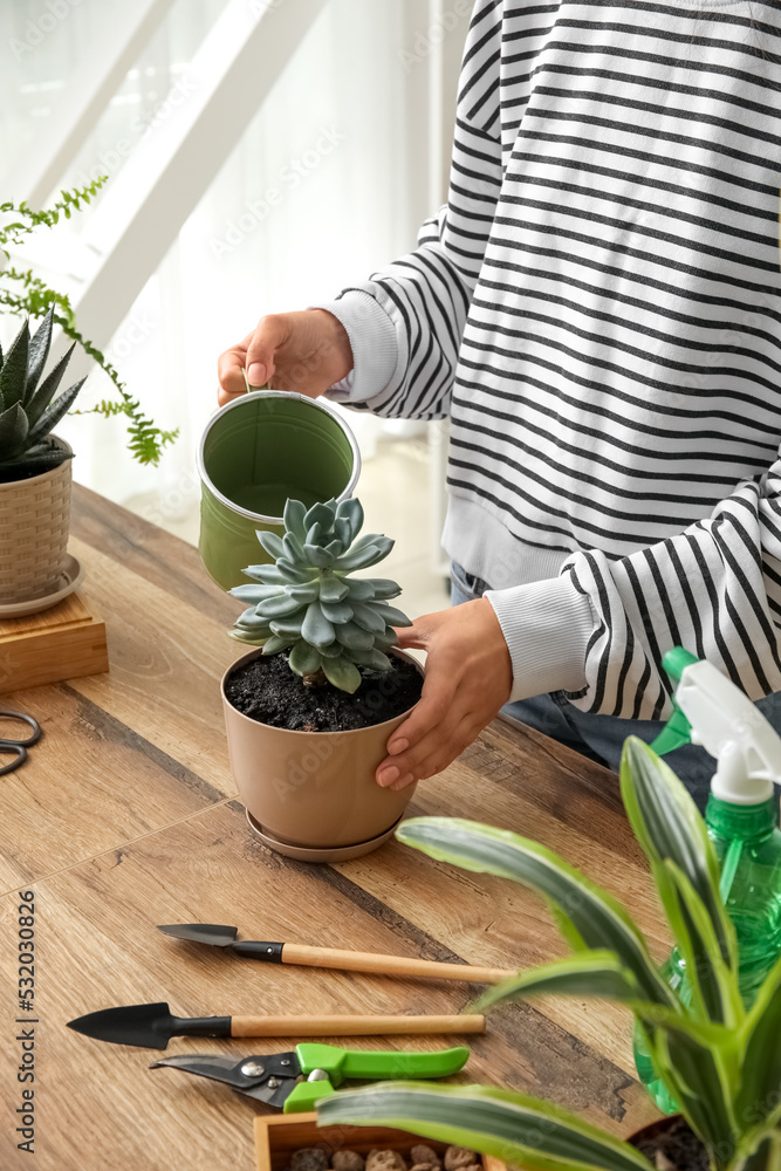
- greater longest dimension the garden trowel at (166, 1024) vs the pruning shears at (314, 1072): The garden trowel.
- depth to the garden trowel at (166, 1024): 1049mm.
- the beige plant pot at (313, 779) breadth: 125mm.
